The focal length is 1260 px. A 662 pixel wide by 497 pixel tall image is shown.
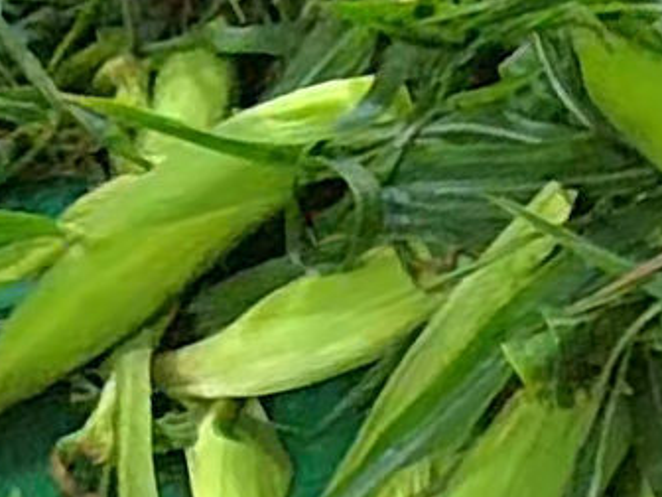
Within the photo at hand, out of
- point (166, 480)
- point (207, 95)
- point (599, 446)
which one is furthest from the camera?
point (207, 95)

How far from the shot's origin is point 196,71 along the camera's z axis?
758 millimetres

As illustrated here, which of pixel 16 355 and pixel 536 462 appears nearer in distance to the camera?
pixel 536 462

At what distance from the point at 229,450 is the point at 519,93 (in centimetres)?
21.9

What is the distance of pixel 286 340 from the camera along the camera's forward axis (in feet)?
2.063

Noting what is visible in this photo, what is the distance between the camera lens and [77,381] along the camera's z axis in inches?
25.66

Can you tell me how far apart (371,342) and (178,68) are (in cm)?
23.3

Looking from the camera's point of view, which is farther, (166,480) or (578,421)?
(166,480)

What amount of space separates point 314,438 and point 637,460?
164 mm

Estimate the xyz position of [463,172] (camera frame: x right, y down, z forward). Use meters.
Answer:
(0.062, -0.035, 0.586)

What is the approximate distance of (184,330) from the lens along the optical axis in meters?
0.681

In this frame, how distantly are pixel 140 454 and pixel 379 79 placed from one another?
0.228m

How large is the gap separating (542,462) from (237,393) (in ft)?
0.594

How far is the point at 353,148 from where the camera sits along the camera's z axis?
24.10 inches

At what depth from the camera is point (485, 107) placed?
1.924 feet

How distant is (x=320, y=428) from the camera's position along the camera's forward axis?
2.090ft

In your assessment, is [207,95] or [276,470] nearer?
[276,470]

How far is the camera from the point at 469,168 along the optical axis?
0.585 meters

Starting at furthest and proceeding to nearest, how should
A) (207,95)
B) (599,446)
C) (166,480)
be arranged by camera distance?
(207,95) > (166,480) > (599,446)

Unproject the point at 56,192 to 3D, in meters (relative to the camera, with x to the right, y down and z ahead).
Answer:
(-0.167, -0.034, 0.770)

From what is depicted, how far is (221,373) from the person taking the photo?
2.078 feet

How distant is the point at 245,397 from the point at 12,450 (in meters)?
0.123

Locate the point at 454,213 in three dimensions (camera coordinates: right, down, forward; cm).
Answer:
(5.7, -1.6, 58.7)
